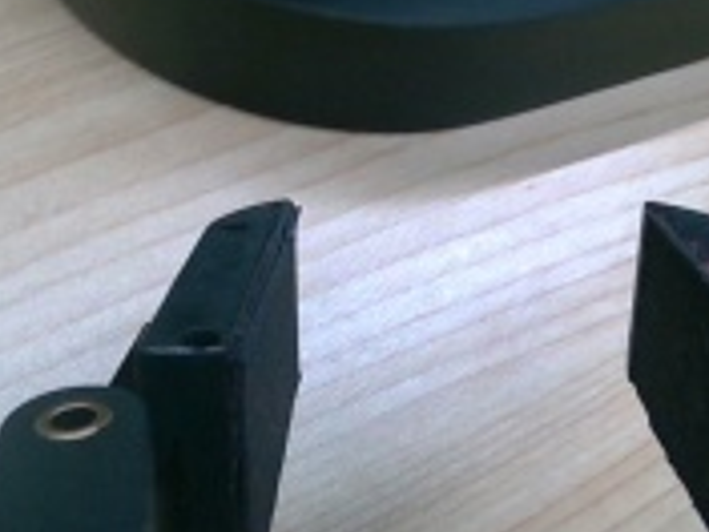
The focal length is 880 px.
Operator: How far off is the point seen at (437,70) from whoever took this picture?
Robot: Estimated at 15.4 cm.
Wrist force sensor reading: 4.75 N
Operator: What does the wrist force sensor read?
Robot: 4.75 N
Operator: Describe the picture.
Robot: Two dark gripper fingers are held open over a pale wood-grain surface, with part of a dark, round-edged object at the top.
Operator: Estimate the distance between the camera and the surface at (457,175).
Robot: Approximately 16.7 cm.
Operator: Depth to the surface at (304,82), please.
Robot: That's 15.7 cm.
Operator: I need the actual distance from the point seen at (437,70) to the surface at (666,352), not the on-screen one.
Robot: That's roughly 7.8 cm.
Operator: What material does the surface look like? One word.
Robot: Wood
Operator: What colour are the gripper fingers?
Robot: The gripper fingers are black.
